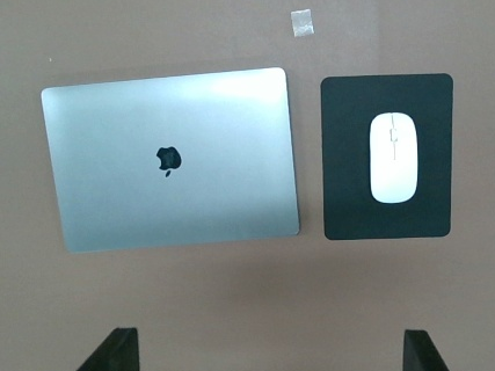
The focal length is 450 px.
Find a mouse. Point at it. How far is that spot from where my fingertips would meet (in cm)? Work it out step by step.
Where the fingertips would meet: at (272, 340), depth ≈ 16.4 cm
Mouse: at (393, 137), depth ≈ 56.1 cm
Ahead = object depth - fingertip depth = 56.1 - 16.4 = 39.7 cm
Right of the fingertips ≈ 12.6 cm
Down from the fingertips ≈ -10.4 cm
Distance = √(ahead² + right² + down²) = √(39.7² + 12.6² + (-10.4)²) = 42.9 cm
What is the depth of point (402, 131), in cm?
56.0
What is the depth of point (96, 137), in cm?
55.4
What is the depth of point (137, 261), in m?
0.589
